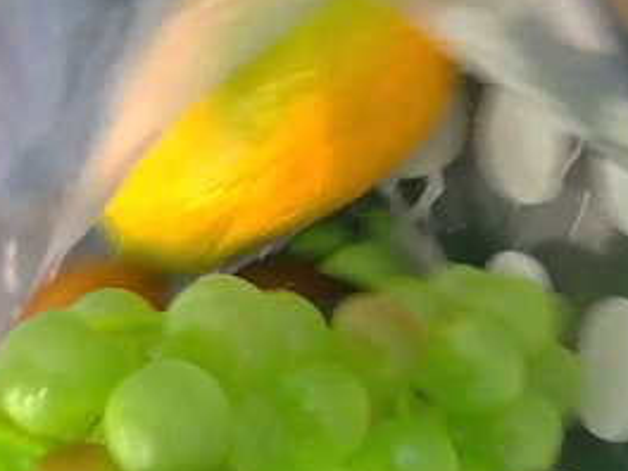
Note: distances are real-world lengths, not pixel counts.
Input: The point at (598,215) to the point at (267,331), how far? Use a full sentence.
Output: The vector from the point at (598,215) to the point at (267,331) has a length of 10.1 cm.
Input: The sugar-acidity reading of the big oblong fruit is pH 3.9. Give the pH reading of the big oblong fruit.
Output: The big oblong fruit has a reading of pH 3.9.
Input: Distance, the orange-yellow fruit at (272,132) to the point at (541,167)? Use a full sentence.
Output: In the real scene, the orange-yellow fruit at (272,132) and the point at (541,167) are separated by 6.7 cm, point to point.
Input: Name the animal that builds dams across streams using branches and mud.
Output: The beaver
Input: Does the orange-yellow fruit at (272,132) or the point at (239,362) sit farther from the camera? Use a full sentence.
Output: Checking the orange-yellow fruit at (272,132) against the point at (239,362), the farther from the camera turns out to be the orange-yellow fruit at (272,132).
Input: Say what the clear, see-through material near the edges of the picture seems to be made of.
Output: Probably plastic
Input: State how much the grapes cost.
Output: Can't tell from the photo
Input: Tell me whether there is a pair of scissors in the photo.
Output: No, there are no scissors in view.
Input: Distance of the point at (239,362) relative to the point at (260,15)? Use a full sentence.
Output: The direct distance between the point at (260,15) and the point at (239,362) works out to 10.7 cm.
